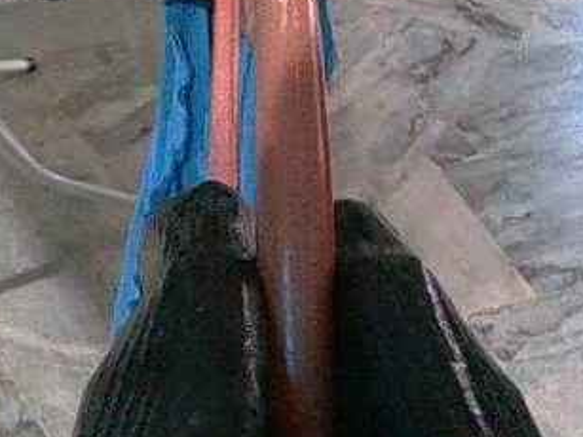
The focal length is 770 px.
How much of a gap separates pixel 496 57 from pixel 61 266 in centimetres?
94.6

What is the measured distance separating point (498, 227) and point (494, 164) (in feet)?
0.48

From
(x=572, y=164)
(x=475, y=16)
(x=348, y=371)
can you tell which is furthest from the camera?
(x=475, y=16)

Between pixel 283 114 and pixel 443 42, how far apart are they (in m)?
1.56

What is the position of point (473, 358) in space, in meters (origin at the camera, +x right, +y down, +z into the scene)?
(0.015, 0.012, 0.067)

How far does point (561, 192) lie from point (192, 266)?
4.279 feet

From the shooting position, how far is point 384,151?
132.2cm

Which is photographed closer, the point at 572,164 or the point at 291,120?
the point at 291,120

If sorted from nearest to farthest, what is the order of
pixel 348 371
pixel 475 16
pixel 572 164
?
pixel 348 371 → pixel 572 164 → pixel 475 16

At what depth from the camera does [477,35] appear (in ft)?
5.24

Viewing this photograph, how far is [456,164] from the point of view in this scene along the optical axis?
1317 mm

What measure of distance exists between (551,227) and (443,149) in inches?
8.72

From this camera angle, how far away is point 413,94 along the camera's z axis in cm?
143.8

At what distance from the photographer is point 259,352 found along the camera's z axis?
6.4cm

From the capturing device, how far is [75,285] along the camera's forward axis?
1.06 metres

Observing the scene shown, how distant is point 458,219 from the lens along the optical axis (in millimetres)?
1230

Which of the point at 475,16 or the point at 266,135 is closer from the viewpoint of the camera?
the point at 266,135

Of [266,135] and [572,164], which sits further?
[572,164]

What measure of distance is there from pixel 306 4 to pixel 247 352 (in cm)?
4.1

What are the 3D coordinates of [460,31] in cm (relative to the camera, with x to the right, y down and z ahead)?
(34.0, -38.1, 160.2)

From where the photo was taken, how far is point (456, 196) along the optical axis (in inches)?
49.73

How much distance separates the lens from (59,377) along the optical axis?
38.08 inches

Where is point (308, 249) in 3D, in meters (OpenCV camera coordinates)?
(0.001, 0.003, 0.073)
